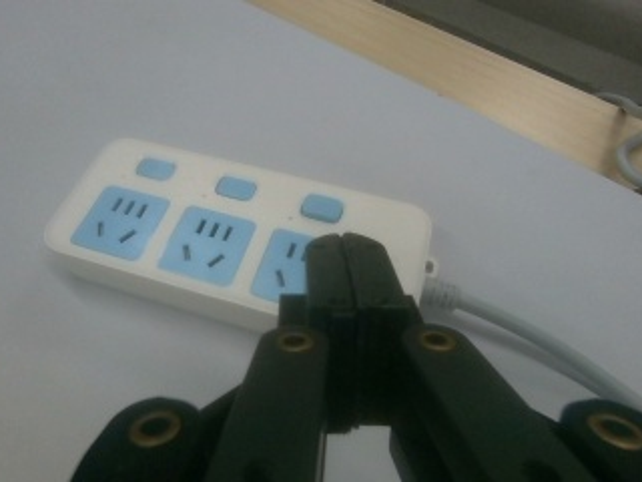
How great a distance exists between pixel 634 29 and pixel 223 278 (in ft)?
6.127

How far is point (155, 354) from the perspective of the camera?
0.192m

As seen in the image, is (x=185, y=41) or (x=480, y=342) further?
(x=185, y=41)

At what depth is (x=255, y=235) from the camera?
0.193 m

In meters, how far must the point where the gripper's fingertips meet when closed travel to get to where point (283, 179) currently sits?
0.106

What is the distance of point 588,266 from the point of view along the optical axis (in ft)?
0.750

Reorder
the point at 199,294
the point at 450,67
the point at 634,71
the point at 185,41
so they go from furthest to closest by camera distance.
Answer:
the point at 634,71, the point at 450,67, the point at 185,41, the point at 199,294

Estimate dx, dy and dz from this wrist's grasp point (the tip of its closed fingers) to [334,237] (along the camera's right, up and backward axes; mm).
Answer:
(0, 7, -20)

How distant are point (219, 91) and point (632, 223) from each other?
0.257m

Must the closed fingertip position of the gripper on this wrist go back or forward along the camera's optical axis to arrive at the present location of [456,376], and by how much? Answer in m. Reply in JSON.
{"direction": "back", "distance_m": 0.047}

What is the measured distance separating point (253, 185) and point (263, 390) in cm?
15.4

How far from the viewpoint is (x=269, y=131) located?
26.8 cm

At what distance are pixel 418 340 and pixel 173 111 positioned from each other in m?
0.247

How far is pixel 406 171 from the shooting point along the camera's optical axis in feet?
0.841

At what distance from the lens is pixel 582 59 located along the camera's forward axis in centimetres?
146.2

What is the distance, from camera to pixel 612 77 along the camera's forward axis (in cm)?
142.3

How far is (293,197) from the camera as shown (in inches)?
8.05

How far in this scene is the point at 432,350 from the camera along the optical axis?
72mm

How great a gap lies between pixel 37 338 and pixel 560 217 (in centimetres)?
27.2

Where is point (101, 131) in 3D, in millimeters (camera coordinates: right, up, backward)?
(-135, 67, -261)

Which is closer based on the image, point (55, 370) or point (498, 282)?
point (55, 370)

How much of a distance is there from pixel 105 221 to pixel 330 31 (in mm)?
254

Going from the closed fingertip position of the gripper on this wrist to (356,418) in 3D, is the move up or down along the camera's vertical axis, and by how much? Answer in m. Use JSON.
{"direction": "down", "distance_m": 0.028}

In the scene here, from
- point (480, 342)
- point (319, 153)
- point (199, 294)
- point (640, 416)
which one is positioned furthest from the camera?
point (319, 153)

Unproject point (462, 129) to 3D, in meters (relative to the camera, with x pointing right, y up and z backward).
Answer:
(0.088, 0.070, -0.276)

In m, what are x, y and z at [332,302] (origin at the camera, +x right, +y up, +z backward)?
(0.002, -0.012, -0.087)

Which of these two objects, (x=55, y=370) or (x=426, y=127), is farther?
(x=426, y=127)
